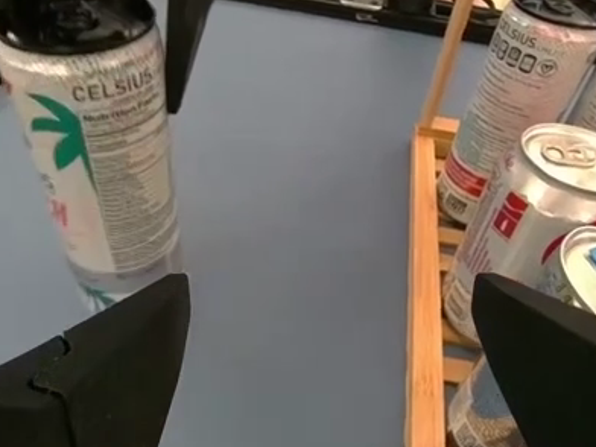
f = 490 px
### For someone behind the camera facing the same way, is the black lid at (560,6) on their right-hand side? Answer in JSON.
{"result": "yes"}

### If the camera had to dodge the black lid, which way should it dodge, left or right? Answer in JSON.
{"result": "left"}

